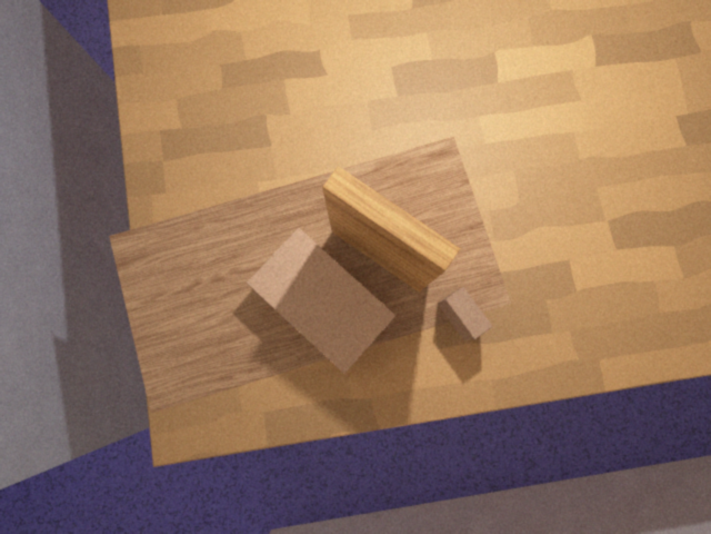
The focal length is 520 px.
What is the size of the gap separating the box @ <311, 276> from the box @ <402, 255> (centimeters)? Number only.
3.1
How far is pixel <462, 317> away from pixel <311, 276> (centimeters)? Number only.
19.6
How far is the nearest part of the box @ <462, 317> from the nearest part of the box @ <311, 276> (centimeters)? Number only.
6.3
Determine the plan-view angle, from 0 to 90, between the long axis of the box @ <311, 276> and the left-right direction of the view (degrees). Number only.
42
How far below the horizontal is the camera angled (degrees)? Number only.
82
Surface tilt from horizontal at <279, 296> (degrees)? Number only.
0
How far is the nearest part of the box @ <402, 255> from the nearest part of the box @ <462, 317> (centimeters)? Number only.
2.9
